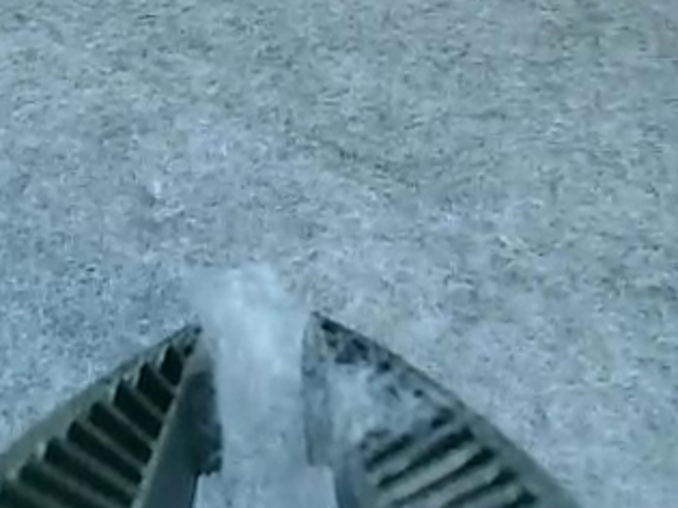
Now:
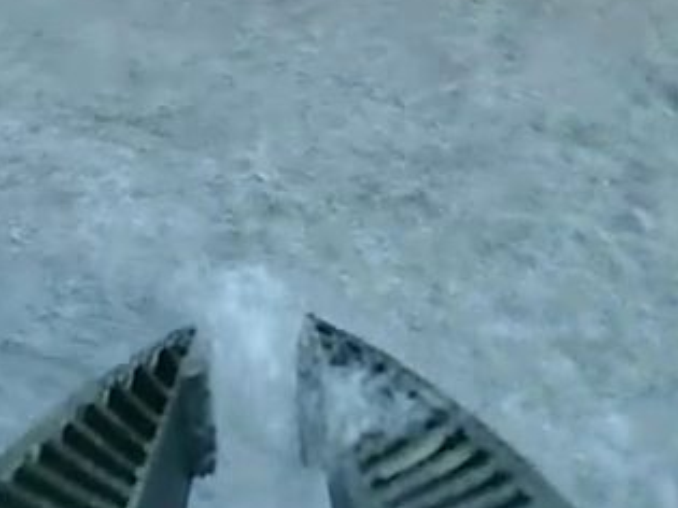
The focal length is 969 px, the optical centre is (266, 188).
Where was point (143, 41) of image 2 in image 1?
[396, 86]
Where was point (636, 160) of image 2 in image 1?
out of view
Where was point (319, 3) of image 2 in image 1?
[580, 76]
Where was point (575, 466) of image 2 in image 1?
out of view
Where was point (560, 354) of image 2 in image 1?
out of view
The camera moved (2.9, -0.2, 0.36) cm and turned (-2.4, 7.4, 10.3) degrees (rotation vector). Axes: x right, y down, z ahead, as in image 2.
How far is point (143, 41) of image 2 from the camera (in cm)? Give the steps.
Match in image 1: (396, 86)
Lens distortion: small
With the camera's turn undone = (396, 86) rotated by (2.4, -7.4, -10.3) degrees = (247, 35)
Shift in x = 247 − 143 = 104 px
Pixels from centre = 247 − 266 = -19 px
Depth = (focal length × move right − pixels from centre × move ahead) / shift = (969 × 2.9 − (-19) × 0.36) / 104 = (2810.1 − (-6.84)) / 104 = 2816.94 / 104 = 27.1 cm
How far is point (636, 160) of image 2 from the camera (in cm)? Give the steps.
Match in image 1: out of view, so can't triangulate
Depth ≈ 23.4 cm
